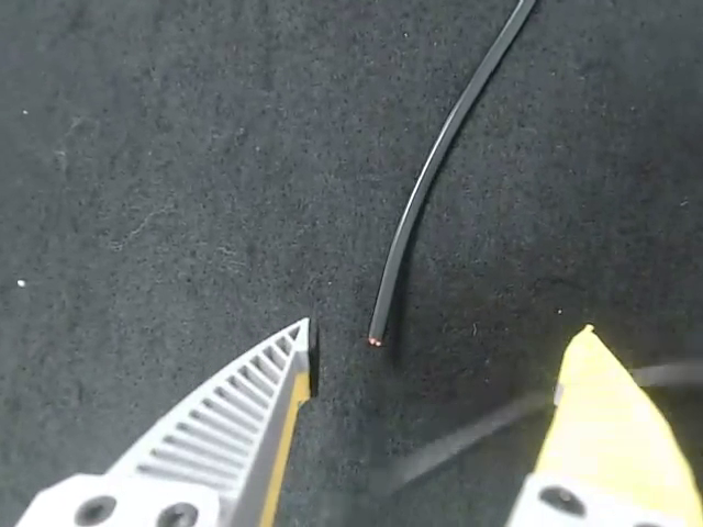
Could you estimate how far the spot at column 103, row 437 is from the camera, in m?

0.156

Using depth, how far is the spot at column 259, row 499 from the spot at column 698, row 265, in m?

0.144

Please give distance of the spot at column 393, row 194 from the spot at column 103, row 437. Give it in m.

0.117

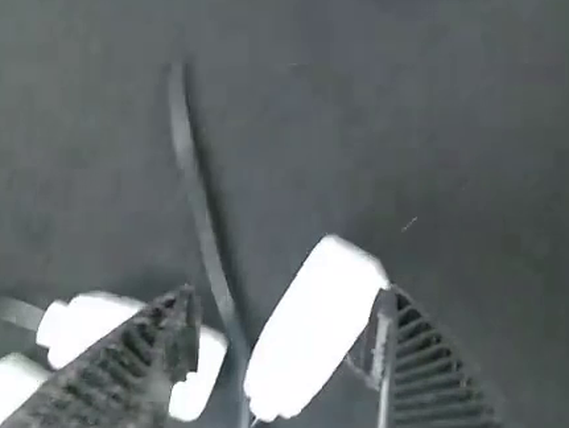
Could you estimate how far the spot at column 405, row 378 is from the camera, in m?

0.102

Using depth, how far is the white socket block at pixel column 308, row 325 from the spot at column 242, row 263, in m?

0.038

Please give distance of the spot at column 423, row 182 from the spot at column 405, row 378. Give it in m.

0.111

